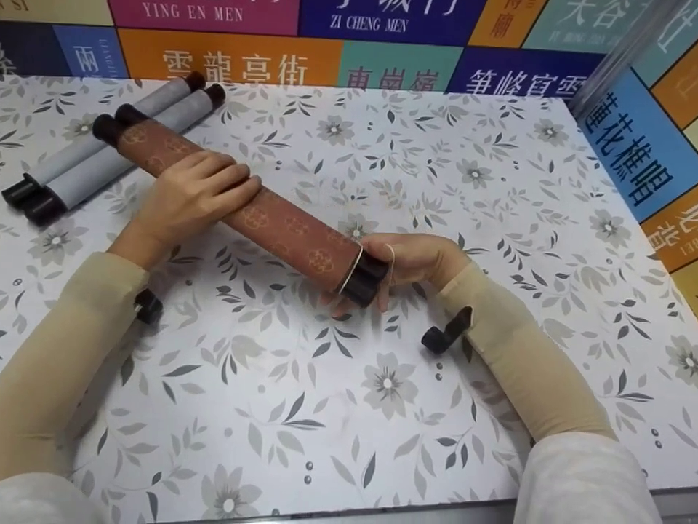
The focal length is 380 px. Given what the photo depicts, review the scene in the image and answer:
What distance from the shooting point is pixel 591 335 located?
57.7cm

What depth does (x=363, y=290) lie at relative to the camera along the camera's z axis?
0.430 m

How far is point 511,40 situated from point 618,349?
21.64 inches

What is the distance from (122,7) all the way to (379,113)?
0.467 meters

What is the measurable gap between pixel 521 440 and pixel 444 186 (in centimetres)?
38.9

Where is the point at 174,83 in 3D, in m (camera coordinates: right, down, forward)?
(-0.299, -0.307, 0.629)

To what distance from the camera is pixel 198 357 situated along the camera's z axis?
1.438 feet

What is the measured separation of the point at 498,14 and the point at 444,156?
0.823 feet

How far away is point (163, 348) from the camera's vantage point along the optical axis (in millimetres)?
434

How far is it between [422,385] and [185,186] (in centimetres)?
36.0

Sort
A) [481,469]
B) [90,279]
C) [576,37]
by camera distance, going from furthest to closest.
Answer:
[576,37]
[481,469]
[90,279]

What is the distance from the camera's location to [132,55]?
0.642 metres

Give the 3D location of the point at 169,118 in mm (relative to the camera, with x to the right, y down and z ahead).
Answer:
(-285, -228, 579)

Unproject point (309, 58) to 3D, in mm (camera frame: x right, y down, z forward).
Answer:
(-74, -373, 705)

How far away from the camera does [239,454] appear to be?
0.396 m

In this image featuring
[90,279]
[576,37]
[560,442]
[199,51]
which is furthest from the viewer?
[576,37]

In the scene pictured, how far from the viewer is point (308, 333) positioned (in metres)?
0.484

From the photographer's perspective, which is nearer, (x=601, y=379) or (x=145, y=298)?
(x=145, y=298)

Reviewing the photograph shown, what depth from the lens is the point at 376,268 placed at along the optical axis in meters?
0.449

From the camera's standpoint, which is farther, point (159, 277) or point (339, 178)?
point (339, 178)

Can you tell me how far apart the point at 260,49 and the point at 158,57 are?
0.606 feet

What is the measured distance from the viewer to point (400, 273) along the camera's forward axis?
50.9cm
